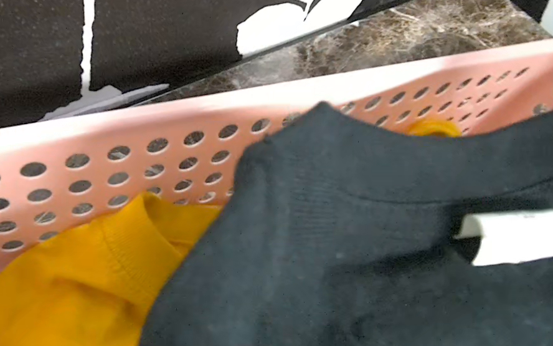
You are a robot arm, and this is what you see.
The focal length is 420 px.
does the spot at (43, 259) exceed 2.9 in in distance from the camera Yes.
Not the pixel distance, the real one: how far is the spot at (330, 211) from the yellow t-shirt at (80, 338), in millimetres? 97 mm.
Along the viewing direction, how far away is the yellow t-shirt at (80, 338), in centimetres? 13.8 cm.
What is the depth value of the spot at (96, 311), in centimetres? 14.6 cm.
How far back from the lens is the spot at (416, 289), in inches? 5.0 in.
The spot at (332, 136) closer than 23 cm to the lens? Yes.
